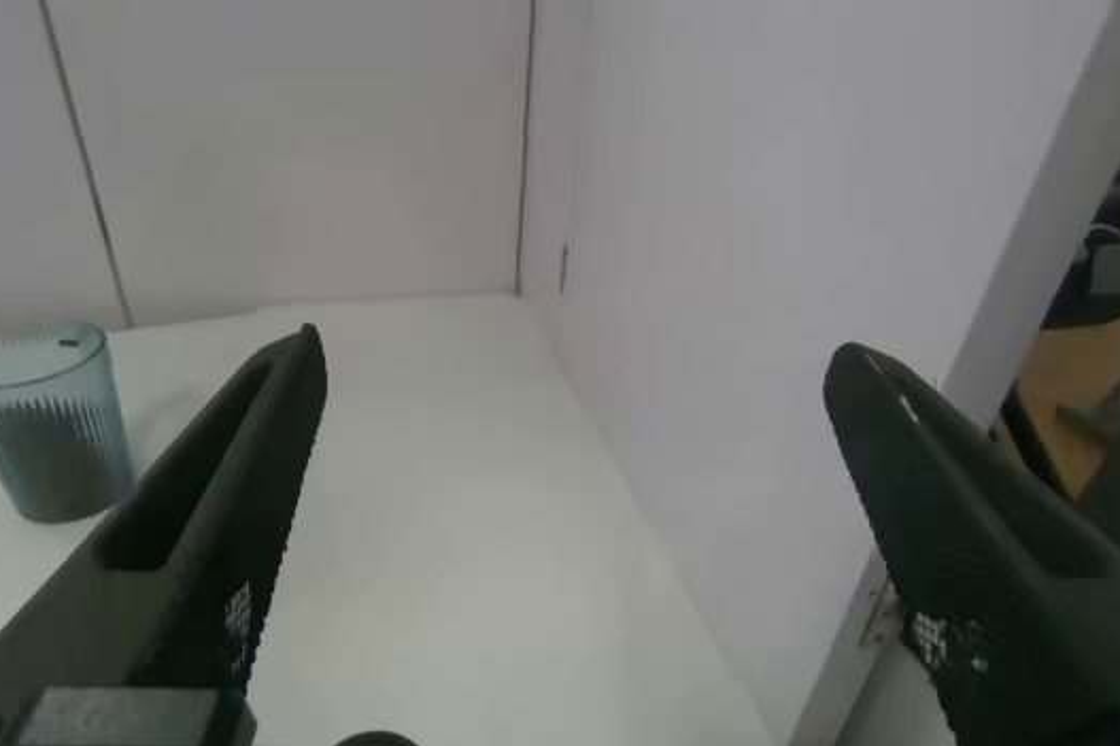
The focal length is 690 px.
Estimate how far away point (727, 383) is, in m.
0.373
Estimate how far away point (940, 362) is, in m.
0.239
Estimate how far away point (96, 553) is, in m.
0.076
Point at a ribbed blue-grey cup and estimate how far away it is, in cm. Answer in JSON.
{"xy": [39, 417], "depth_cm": 41.0}
